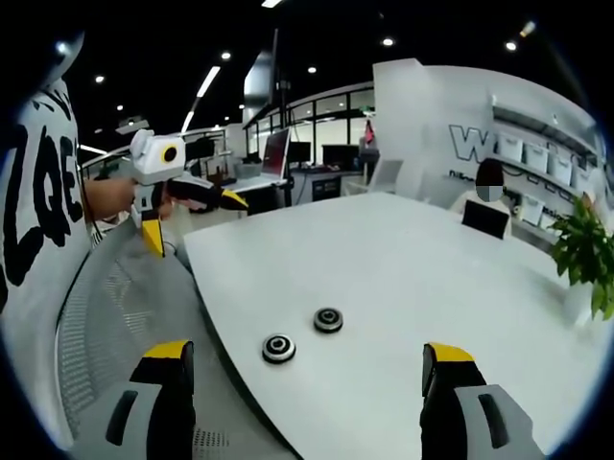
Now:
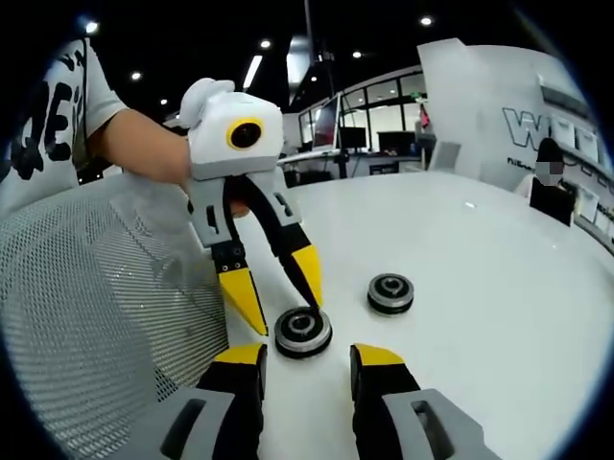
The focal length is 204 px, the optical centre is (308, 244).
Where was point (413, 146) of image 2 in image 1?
[356, 160]
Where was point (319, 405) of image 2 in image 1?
[296, 388]
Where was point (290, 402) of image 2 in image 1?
[279, 389]
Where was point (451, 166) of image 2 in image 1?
[392, 181]
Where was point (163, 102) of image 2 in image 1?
[119, 107]
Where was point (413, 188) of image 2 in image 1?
[351, 216]
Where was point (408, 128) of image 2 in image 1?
[352, 142]
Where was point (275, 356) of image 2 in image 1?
[264, 365]
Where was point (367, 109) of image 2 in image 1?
[314, 121]
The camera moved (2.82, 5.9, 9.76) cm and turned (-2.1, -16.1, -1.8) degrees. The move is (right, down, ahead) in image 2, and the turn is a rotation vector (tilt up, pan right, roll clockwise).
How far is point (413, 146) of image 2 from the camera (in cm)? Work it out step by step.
In image 1: (356, 160)
Lens distortion: too large to triangulate
Depth: about 212.4 cm
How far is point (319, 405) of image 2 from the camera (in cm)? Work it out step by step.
In image 1: (296, 388)
Lens distortion: too large to triangulate
Depth: about 9.8 cm
